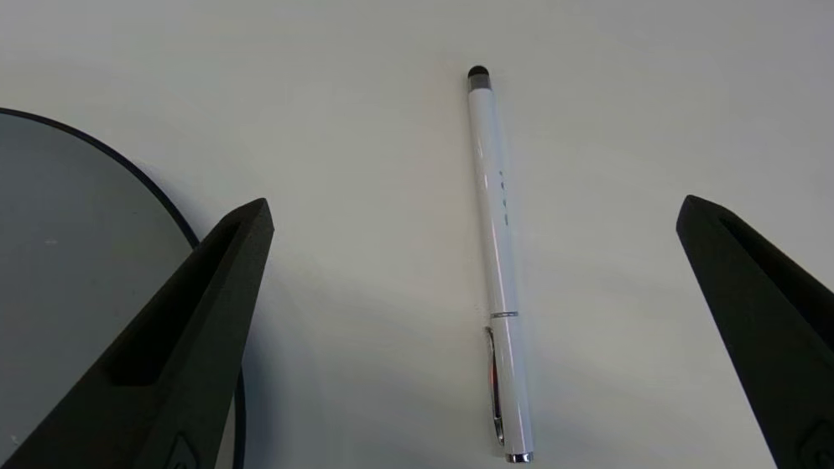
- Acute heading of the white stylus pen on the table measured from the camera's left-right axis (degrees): 87
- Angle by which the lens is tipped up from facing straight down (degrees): 13
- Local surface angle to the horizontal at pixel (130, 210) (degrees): 28
